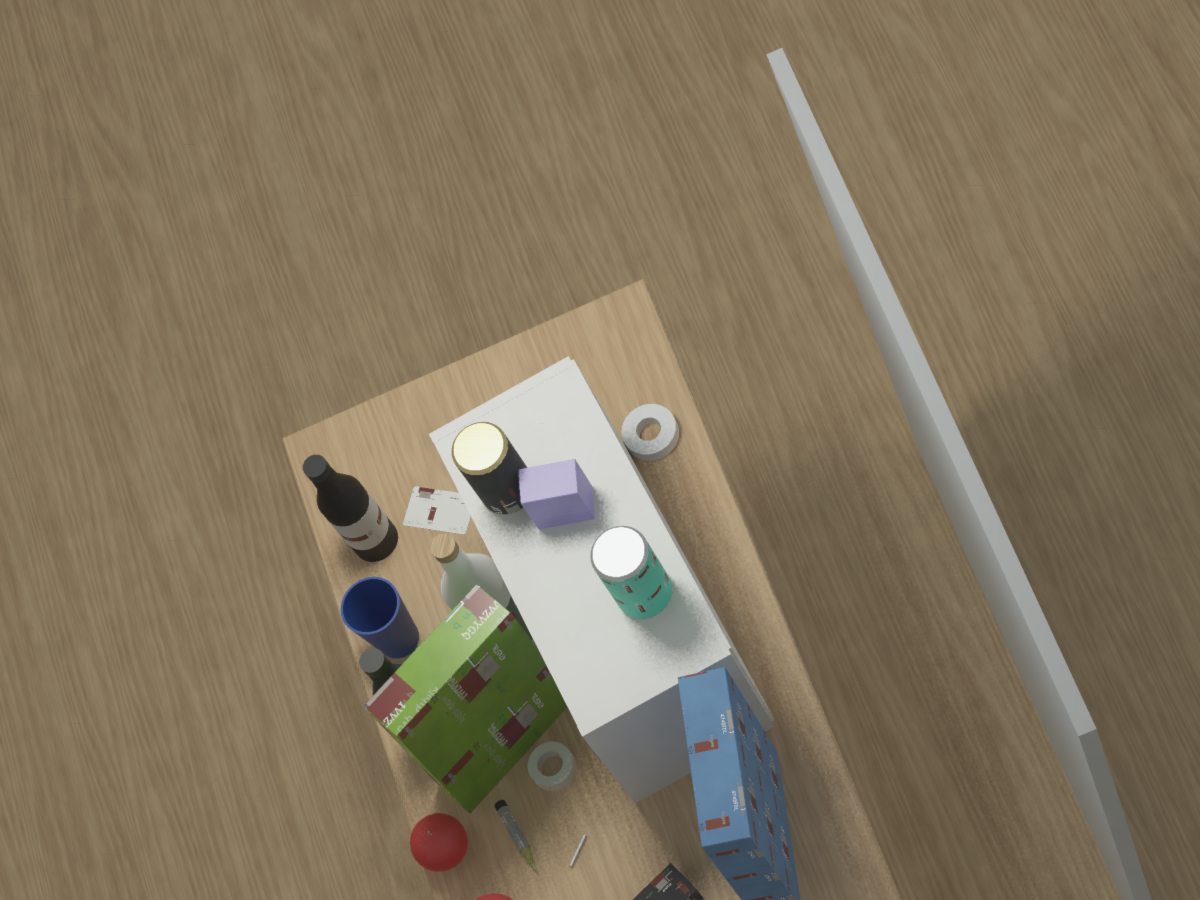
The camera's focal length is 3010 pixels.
Query: How far is the can at (631, 572) from me, looking through this camera in cm? Leave out the unit.
Result: 328
Query: How far off is the bottle at (351, 511) from whoever took this picture in cm? Leave out the unit.
Result: 365
Query: In the real world, how wide is the box at (556, 494) in cm? Leave out the unit.
Result: 8
